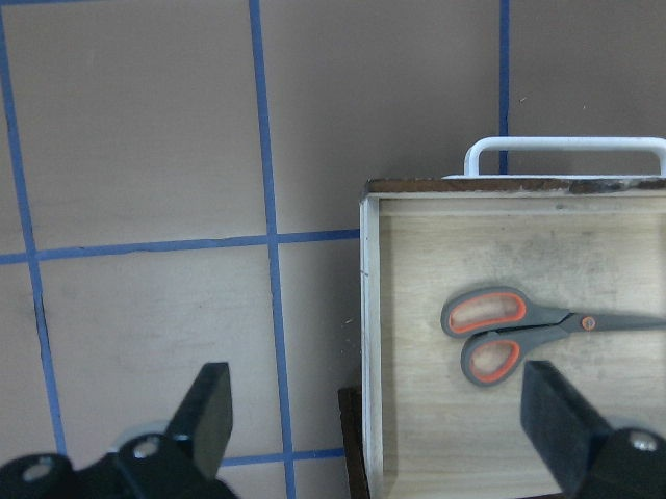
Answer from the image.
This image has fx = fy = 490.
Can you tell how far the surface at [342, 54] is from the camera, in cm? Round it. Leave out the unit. 47
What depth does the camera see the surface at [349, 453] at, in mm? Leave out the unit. 398
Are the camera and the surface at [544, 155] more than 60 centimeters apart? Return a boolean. False
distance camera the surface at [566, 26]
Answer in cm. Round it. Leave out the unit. 48
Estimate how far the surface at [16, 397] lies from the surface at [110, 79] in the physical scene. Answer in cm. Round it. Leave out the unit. 34
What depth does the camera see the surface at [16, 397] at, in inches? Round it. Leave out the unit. 20
